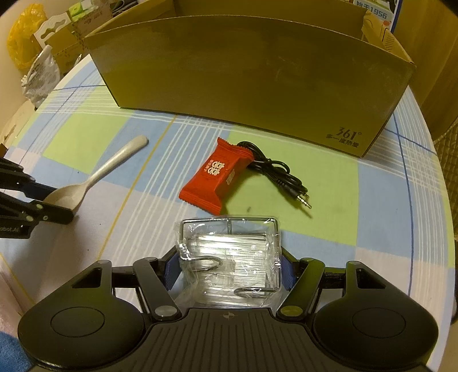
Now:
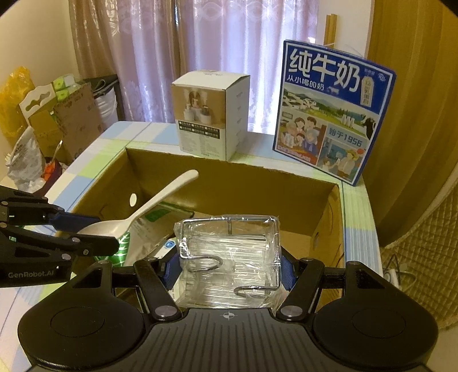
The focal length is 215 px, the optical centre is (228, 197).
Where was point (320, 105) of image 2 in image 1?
out of view
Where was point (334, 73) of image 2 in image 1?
out of view
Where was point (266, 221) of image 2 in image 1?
moved
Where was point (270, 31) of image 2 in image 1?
out of view
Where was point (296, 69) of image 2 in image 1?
out of view
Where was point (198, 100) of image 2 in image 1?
out of view
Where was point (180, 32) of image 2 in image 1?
out of view
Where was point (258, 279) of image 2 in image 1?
moved
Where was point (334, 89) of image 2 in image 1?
out of view
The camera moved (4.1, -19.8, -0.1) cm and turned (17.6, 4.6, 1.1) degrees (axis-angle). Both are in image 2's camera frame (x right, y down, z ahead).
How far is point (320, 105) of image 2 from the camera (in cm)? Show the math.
In image 1: out of view, so can't triangulate
Depth by eye ≈ 37.6 cm
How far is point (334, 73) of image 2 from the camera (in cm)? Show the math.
In image 1: out of view, so can't triangulate
Depth by eye ≈ 31.4 cm
